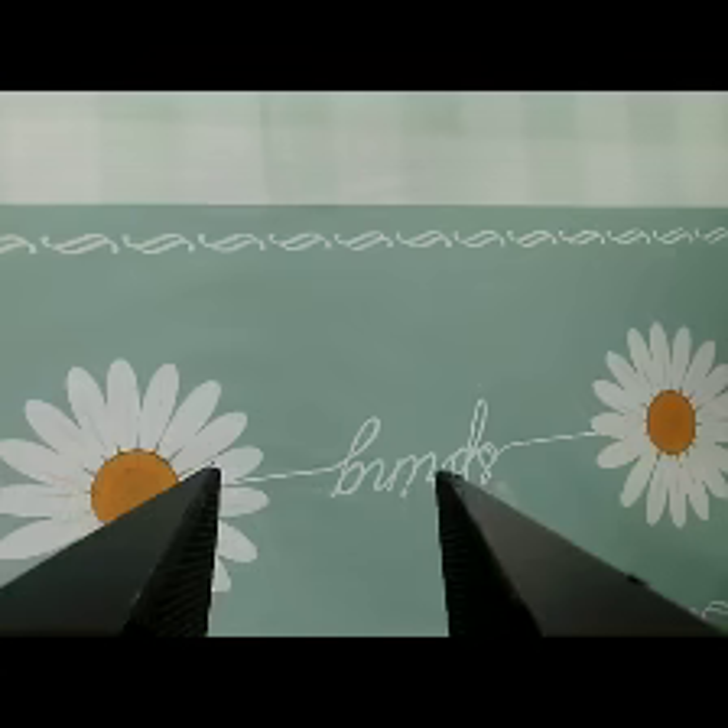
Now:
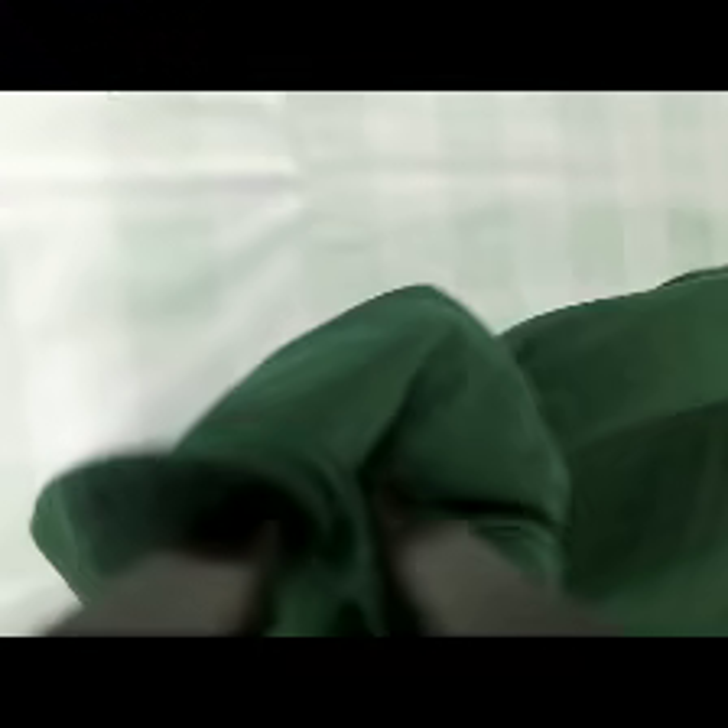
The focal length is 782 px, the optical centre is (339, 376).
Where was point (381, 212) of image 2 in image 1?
out of view
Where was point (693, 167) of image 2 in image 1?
out of view
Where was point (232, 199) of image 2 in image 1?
out of view
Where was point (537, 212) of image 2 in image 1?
out of view
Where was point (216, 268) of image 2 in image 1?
out of view
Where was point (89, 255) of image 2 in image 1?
out of view
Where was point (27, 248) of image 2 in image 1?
out of view
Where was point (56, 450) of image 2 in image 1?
out of view
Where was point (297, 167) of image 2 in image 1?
out of view
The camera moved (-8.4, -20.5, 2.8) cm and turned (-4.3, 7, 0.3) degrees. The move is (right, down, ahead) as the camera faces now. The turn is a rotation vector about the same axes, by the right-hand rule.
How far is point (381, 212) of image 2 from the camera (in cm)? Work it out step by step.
Match in image 1: out of view, so can't triangulate
Depth ≈ 35.3 cm
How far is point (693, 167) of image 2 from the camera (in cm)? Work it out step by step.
Match in image 1: out of view, so can't triangulate
Depth ≈ 46.3 cm
